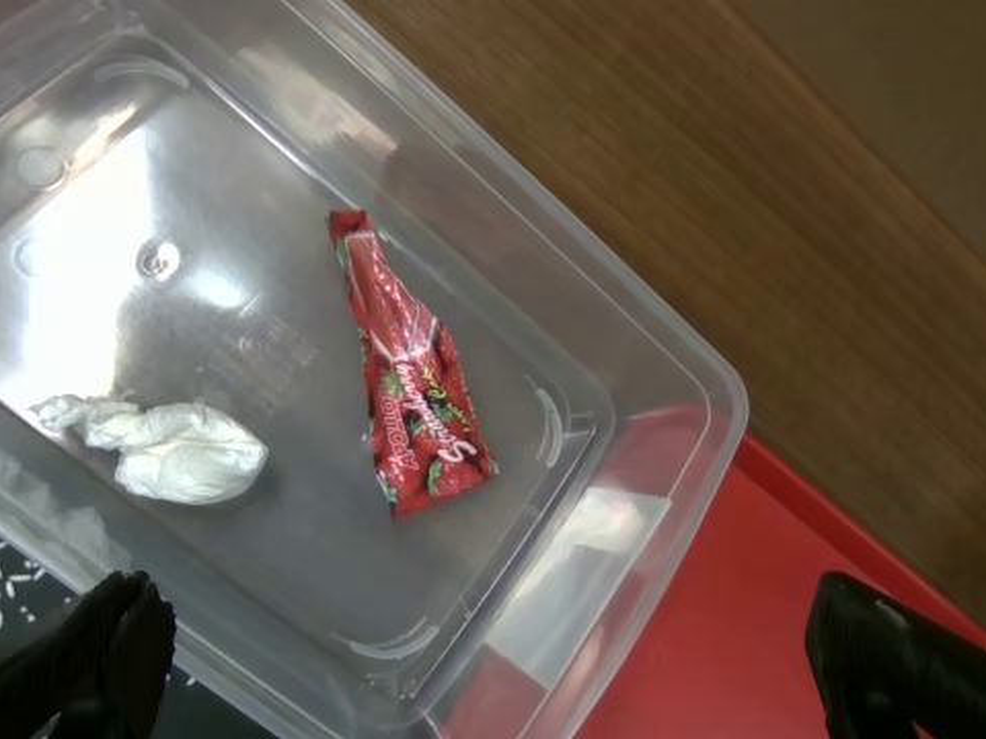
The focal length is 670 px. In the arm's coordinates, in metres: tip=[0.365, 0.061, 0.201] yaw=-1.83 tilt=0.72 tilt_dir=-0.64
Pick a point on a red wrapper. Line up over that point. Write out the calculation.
Red wrapper: at (428, 440)
Spot straight below the gripper: (336, 541)
Gap right in the image ≈ 0.036 m
Gap up in the image ≈ 0.044 m
Image right, in the arm's axes = (cos(yaw), sin(yaw)) = (cos(-1.83), sin(-1.83)) = (-0.256, -0.967)
Image up, in the arm's axes = (-sin(yaw), cos(yaw)) = (0.967, -0.256)
Move = gap right * image right + gap up * image up = 0.036 * (-0.256, -0.967) + 0.044 * (0.967, -0.256) = (0.033, -0.046) m
New position = tip + move = (0.365, 0.061) + (0.033, -0.046) = (0.398, 0.015) m
Distance to move = sqrt(0.033^2 + (-0.046)^2) = 0.057 m
Lined up to begin with (within 0.02 m)? 0.057 >= 0.02, so no
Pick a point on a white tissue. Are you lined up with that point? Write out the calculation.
White tissue: at (190, 452)
Spot straight below the gripper: (336, 541)
Gap right in the image ≈ -0.059 m
Gap up in the image ≈ 0.033 m
Image right, in the arm's axes = (cos(yaw), sin(yaw)) = (cos(-1.83), sin(-1.83)) = (-0.256, -0.967)
Image up, in the arm's axes = (-sin(yaw), cos(yaw)) = (0.967, -0.256)
Move = gap right * image right + gap up * image up = -0.059 * (-0.256, -0.967) + 0.033 * (0.967, -0.256) = (0.047, 0.049) m
New position = tip + move = (0.365, 0.061) + (0.047, 0.049) = (0.412, 0.110) m
Distance to move = sqrt(0.047^2 + 0.049^2) = 0.068 m
Lined up (within 0.02 m)? 0.068 >= 0.02, so no
